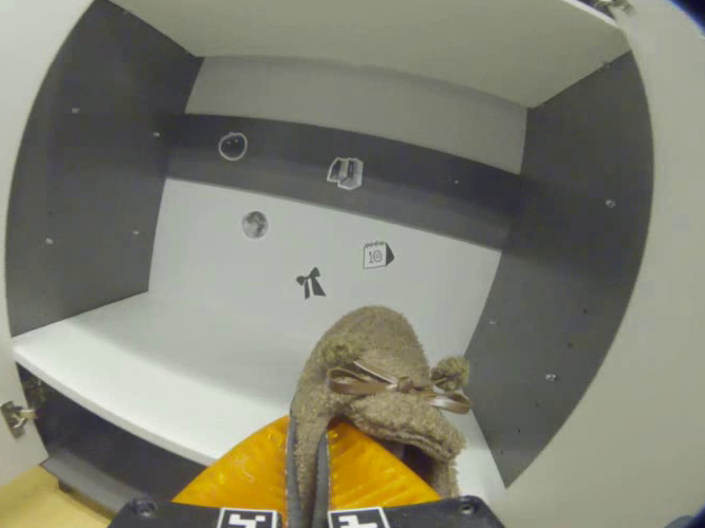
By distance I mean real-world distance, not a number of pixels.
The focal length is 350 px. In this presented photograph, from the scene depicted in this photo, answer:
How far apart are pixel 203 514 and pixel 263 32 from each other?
48.6 centimetres

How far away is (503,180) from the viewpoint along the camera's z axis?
1.326 ft

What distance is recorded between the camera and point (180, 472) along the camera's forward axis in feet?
1.012

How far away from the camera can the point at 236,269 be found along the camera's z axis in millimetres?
454

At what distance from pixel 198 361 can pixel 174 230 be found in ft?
0.799

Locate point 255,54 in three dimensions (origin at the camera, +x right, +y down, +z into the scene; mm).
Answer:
(-125, -352, 390)

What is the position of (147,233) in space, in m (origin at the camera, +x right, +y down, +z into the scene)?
(-0.301, -0.055, 0.434)

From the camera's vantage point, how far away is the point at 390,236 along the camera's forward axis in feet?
1.411

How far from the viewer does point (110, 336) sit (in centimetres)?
30.3

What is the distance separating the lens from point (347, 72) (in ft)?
1.310

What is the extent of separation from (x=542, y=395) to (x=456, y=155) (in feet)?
1.083

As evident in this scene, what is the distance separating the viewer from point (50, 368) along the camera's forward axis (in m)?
0.202

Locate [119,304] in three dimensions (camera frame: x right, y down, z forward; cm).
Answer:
(-32.5, 6.2, 39.1)

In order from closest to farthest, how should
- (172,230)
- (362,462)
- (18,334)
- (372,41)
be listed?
1. (362,462)
2. (18,334)
3. (372,41)
4. (172,230)

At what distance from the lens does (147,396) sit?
230 millimetres

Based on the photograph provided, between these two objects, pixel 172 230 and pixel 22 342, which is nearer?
pixel 22 342

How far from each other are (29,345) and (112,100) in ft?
1.059

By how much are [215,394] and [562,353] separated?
0.995 ft

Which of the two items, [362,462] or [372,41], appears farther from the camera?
[372,41]

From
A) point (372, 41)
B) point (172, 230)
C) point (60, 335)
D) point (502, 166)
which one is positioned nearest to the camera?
point (60, 335)

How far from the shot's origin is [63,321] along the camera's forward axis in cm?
28.7

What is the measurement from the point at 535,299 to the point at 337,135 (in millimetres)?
323

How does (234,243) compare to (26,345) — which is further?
(234,243)
